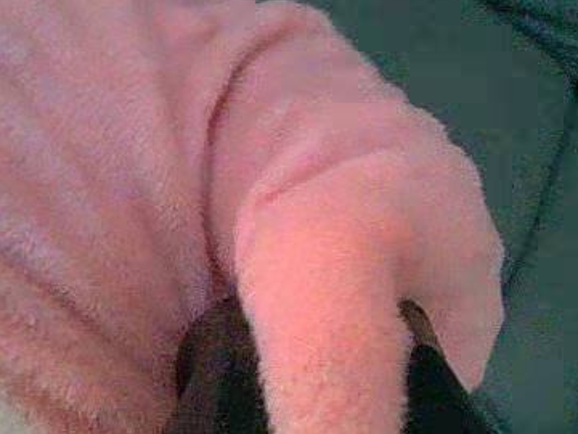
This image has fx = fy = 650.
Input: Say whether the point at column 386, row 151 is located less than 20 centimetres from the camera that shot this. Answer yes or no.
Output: yes
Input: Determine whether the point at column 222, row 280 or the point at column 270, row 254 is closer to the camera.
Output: point at column 270, row 254
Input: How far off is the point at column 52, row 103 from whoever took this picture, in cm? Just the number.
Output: 9.6
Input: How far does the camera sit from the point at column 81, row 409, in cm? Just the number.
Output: 7.5
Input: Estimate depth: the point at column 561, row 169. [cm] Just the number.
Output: 41.1
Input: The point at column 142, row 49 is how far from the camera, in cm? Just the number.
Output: 11.2
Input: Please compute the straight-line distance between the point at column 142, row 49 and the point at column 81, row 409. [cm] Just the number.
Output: 6.3
